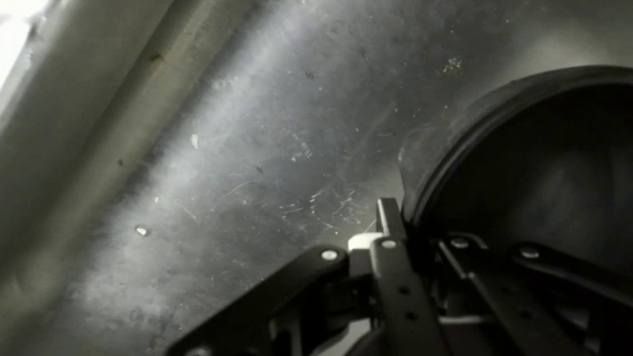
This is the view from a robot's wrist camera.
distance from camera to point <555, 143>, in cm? 16.8 centimetres
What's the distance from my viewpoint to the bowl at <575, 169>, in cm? 17.2 centimetres
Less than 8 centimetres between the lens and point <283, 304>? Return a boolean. False
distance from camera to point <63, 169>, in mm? 236 millimetres
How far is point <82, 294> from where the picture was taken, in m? 0.293 metres
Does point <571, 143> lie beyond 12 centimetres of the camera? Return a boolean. True
